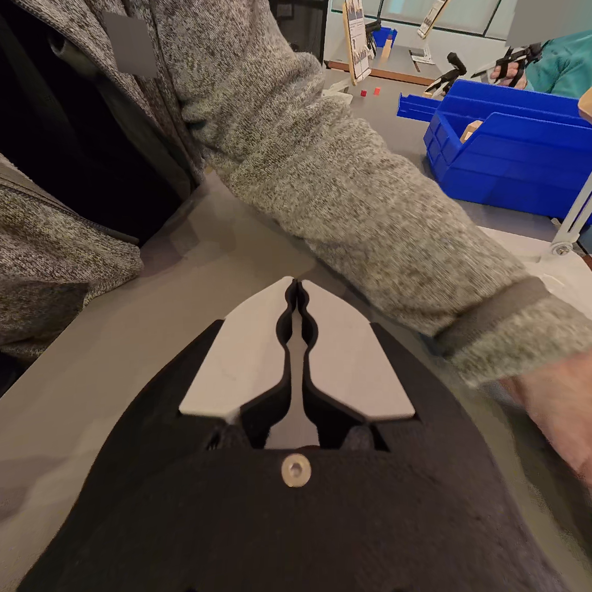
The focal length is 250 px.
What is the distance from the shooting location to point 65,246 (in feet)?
0.640

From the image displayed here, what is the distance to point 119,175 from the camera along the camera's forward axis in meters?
0.251

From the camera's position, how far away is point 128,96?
212 millimetres

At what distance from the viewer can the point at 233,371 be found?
7.6cm

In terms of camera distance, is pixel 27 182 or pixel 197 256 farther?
pixel 197 256

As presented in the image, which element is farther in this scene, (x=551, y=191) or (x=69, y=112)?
(x=551, y=191)

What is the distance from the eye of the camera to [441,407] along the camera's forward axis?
0.219 ft

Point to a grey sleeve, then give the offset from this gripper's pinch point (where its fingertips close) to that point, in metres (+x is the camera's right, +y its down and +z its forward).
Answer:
(352, 208), offset (0.046, -0.064, 0.059)

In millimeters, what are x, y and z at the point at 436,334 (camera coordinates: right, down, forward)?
(111, 30, 195)

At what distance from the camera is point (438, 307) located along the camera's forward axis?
0.589 feet

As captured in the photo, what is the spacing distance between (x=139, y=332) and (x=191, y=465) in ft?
0.685

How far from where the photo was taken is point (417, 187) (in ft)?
0.628

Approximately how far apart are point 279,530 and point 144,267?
0.286 metres

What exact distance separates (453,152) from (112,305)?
0.509 metres

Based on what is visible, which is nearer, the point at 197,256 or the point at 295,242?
the point at 197,256

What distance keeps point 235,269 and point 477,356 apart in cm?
23.3

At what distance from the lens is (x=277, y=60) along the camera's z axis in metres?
0.204

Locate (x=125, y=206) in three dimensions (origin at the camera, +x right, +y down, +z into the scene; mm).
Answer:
(-182, -96, 264)
